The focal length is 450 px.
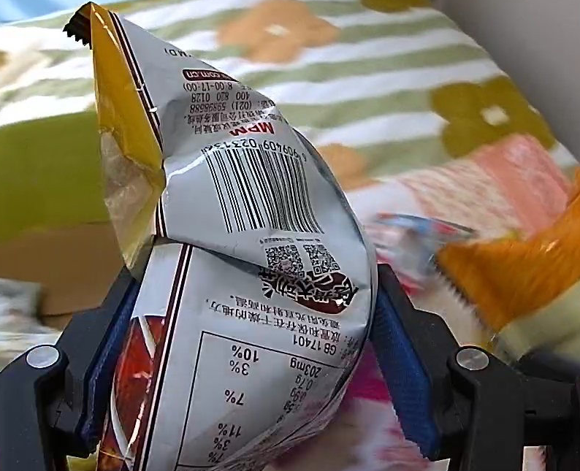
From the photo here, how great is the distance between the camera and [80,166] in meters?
0.367

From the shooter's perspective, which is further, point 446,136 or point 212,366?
point 446,136

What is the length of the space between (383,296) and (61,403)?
0.072 m

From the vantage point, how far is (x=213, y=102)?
0.095 metres

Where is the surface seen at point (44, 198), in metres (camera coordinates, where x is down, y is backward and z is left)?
(-0.028, -0.377, 0.229)

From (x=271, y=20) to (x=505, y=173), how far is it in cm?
72.1

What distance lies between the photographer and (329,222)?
0.327 feet

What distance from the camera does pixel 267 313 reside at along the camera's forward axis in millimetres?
86

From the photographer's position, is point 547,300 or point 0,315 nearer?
point 547,300

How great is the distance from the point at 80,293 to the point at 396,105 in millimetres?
655

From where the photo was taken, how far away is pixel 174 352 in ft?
0.255

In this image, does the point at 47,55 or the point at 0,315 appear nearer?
the point at 0,315

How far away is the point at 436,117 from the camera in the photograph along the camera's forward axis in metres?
0.785

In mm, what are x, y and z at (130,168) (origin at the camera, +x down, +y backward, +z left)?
(-14, -92, 34)

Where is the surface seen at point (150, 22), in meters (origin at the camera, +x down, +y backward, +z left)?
(-0.500, -0.941, 0.331)

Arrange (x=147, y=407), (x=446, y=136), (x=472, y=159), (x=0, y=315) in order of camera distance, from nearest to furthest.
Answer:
(x=147, y=407) → (x=0, y=315) → (x=472, y=159) → (x=446, y=136)

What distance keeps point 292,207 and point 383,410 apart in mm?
229

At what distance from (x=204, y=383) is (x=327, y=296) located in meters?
0.031

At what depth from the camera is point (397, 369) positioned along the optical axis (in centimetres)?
9.0

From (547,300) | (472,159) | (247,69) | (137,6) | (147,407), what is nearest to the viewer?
(147,407)

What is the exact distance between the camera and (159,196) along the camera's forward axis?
3.39 inches

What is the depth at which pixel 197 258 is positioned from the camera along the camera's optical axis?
83 millimetres

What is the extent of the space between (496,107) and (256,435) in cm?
87.7
